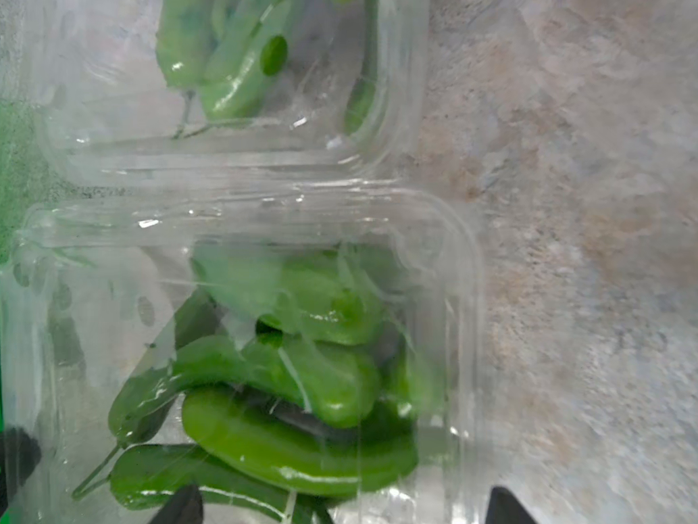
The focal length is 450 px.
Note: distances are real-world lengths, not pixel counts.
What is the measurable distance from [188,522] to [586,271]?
0.12 meters

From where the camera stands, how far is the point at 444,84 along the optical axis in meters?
0.15

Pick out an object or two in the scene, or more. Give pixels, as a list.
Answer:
- container wall (456, 303)

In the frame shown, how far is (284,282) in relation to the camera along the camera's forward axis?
0.14 m

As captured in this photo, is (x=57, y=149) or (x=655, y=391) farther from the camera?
(x=57, y=149)

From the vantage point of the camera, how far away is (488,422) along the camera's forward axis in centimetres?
15.6

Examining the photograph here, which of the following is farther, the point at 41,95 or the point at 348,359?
the point at 41,95

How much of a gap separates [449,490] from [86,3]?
0.929 ft

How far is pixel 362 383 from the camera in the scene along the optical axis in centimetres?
13.6

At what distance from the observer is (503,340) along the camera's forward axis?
0.15 metres

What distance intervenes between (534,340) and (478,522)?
0.210 ft

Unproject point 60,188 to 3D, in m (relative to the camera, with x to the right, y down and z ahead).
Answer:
(-0.170, -0.040, 0.269)

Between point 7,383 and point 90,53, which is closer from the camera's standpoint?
point 90,53

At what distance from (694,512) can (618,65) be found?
0.12 metres

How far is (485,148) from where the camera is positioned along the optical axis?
149 mm

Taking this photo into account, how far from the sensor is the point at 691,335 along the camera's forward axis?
126mm

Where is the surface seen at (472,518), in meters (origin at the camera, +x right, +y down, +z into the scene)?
(0.043, 0.084, 0.161)

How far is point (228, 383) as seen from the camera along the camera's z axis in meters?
0.16
